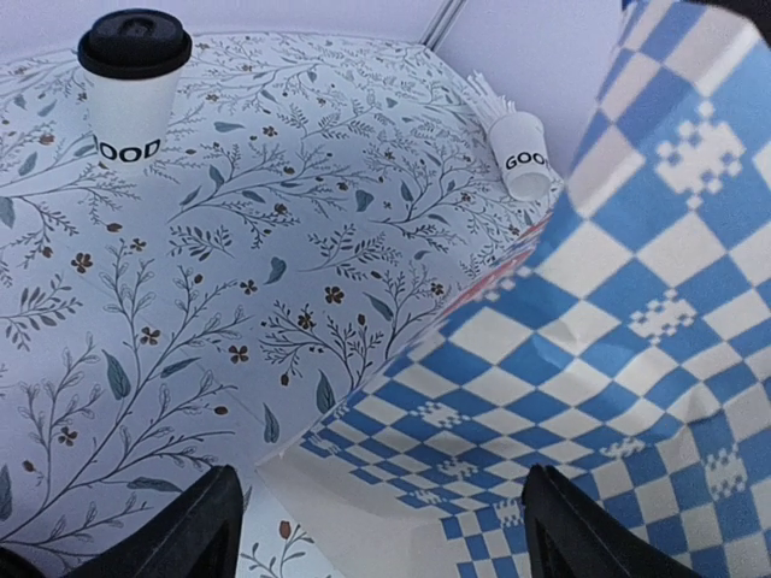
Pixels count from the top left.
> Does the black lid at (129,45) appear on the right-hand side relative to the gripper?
no
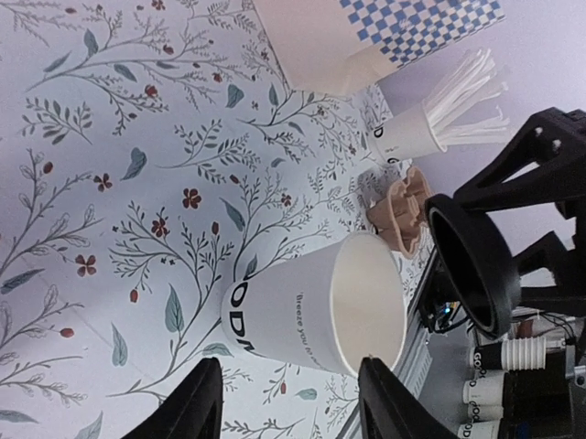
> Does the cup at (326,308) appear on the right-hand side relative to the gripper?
yes
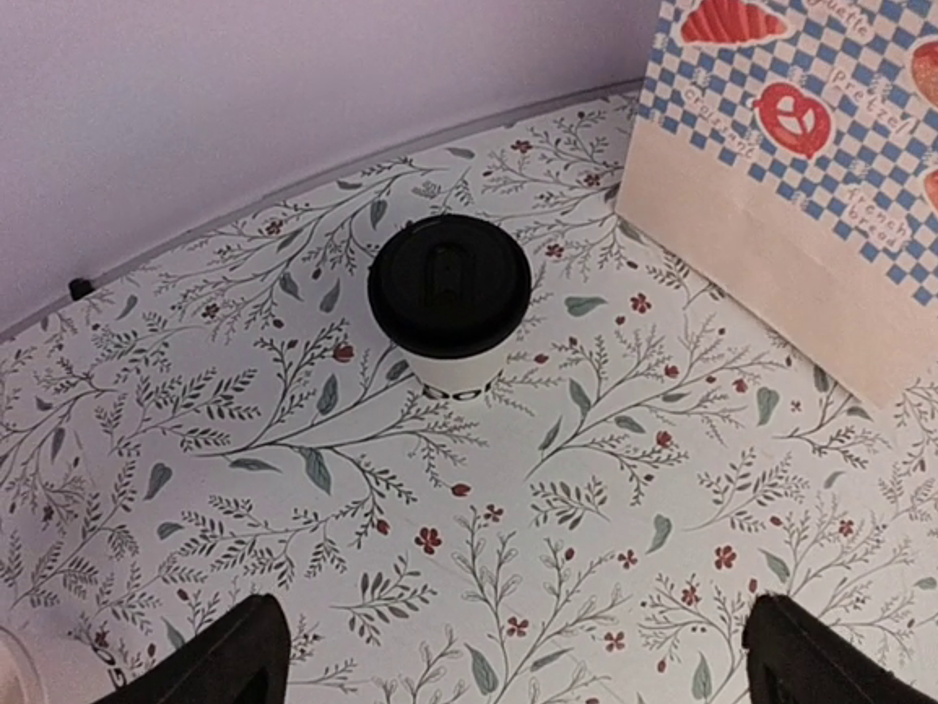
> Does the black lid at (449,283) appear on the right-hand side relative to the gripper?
no
